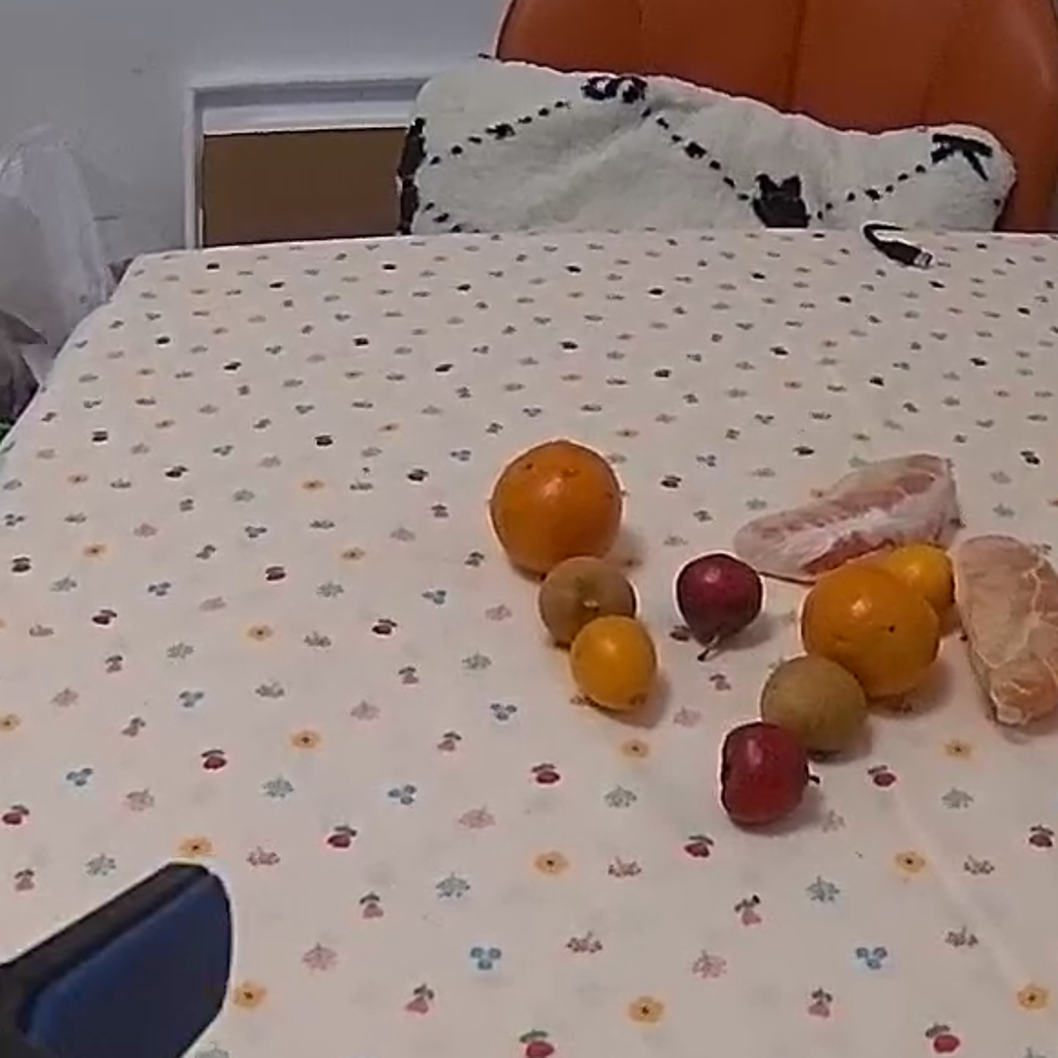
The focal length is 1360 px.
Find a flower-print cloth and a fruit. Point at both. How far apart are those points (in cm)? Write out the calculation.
Flower-print cloth: pixel (226, 625), depth ≈ 38.8 cm
Fruit: pixel (561, 501), depth ≈ 40.4 cm
Gap in the image plane ≈ 10.6 cm
Depth gap = 40.4 - 38.8 = 1.6 cm
Straight-line distance = sqrt(gap in the image plane^2 + depth gap^2) = sqrt(10.6^2 + 1.6^2) = 10.7 cm
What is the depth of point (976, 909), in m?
0.315
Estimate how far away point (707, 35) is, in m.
1.077
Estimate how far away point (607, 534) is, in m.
0.412
